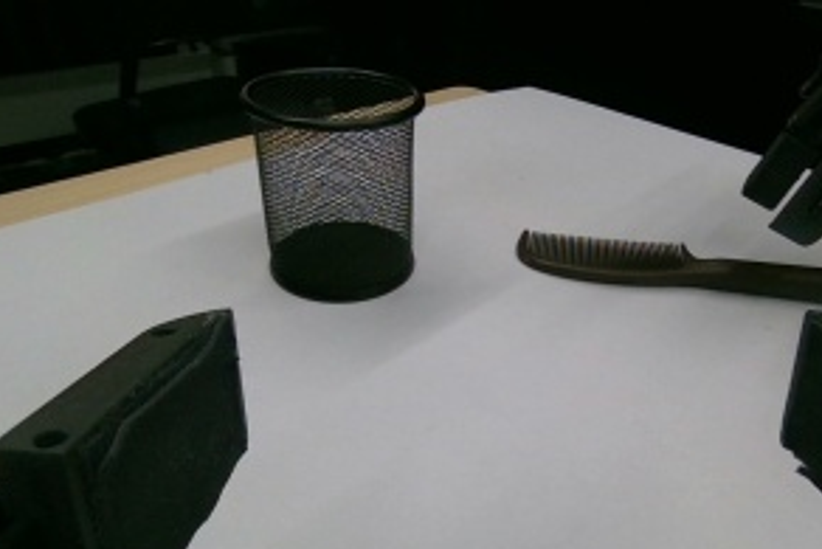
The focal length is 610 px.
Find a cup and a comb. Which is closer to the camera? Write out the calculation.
Cup: pixel (339, 181), depth ≈ 29.0 cm
Comb: pixel (665, 263), depth ≈ 37.2 cm
Compare the depths: 29.0 < 37.2
Closer to the camera: cup
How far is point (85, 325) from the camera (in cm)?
30.1
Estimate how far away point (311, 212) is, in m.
0.30
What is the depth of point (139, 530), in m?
0.07
